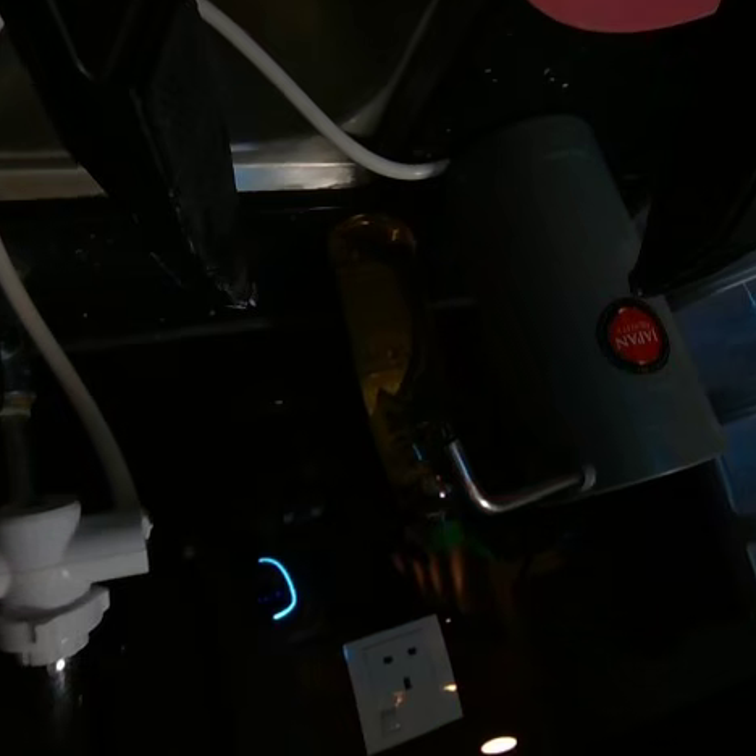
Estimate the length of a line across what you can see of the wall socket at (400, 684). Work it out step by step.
Actual size ~ 7.8 cm
Opposite edges: (356, 697), (453, 671)
Apparent size = sqrt((453 - 356)**2 + (697 - 671)**2) = 100 px
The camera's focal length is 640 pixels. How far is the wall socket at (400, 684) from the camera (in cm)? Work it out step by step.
Depth = focal length * actual size / apparent size = 640 * 7.8 / 100 = 49.9 cm
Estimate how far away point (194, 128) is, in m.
0.078
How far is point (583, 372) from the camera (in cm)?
38.4
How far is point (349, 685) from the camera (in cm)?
47.7
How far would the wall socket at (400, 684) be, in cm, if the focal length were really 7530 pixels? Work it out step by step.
Depth = focal length * actual size / apparent size = 7530 * 7.8 / 100 = 587.3 cm
